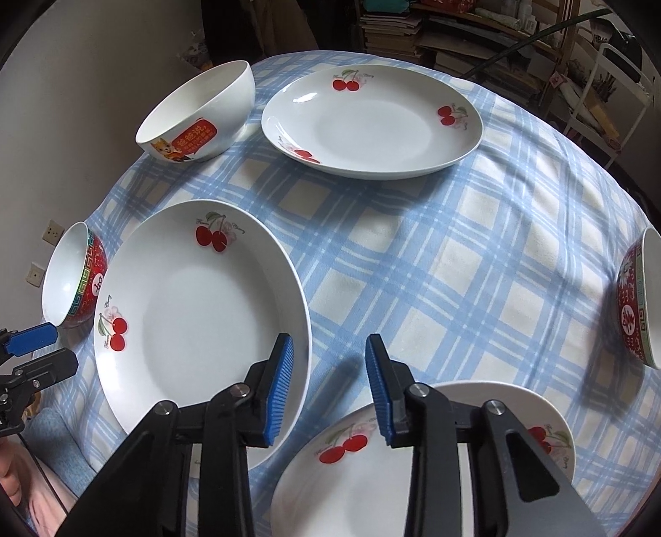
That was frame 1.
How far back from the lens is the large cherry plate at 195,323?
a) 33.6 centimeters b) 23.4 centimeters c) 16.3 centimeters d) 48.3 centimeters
c)
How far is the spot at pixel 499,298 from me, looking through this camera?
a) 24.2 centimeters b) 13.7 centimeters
b)
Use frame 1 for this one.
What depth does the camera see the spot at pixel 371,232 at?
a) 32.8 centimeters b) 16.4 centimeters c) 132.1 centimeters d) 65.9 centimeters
b)
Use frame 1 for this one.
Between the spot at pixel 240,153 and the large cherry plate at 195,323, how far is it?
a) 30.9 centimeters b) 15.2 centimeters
b)
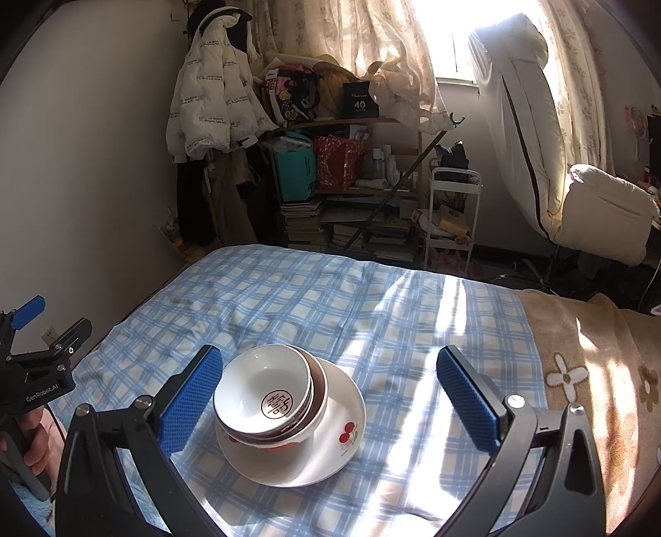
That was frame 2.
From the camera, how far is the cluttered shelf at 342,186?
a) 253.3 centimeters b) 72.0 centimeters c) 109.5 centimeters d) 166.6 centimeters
c)
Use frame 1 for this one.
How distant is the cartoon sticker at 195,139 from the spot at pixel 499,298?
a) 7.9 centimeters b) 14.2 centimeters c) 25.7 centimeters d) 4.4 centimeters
c)
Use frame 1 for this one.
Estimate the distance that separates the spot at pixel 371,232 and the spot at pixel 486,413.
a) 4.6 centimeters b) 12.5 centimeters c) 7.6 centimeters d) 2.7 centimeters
b)
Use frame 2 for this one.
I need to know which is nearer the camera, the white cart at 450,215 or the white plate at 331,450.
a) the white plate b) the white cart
a)
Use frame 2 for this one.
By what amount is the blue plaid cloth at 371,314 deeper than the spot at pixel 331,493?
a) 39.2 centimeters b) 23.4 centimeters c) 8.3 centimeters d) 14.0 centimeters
b)
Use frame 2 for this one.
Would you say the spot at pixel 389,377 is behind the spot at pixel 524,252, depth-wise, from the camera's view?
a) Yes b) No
b)
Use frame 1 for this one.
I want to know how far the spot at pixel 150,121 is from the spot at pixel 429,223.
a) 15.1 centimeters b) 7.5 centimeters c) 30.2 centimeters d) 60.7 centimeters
c)
